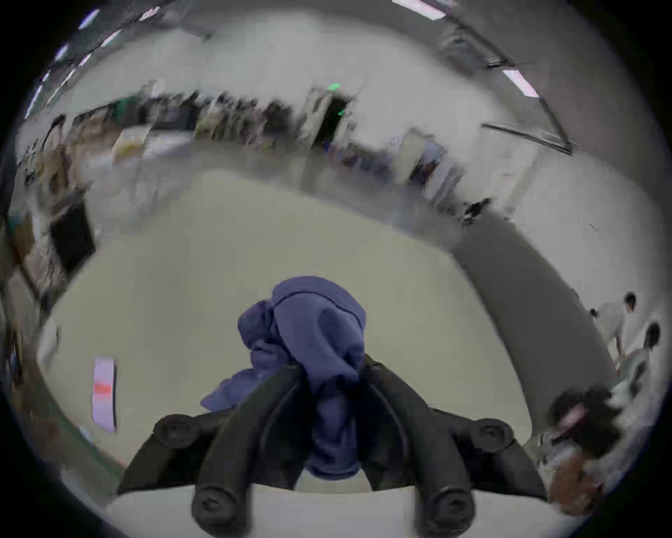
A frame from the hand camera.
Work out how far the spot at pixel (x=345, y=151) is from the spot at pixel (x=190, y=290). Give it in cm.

Close to 661.0 centimeters.

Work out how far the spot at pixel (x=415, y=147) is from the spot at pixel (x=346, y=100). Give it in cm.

Close to 291.0 centimeters.

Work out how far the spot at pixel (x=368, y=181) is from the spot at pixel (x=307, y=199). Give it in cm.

Close to 433.0 centimeters.

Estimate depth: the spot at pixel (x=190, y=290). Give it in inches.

19.1 inches, roughly.

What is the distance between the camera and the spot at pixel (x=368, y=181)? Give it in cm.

The spot at pixel (x=368, y=181) sits about 497.1 centimeters away.

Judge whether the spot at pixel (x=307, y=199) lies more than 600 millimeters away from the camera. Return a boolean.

true

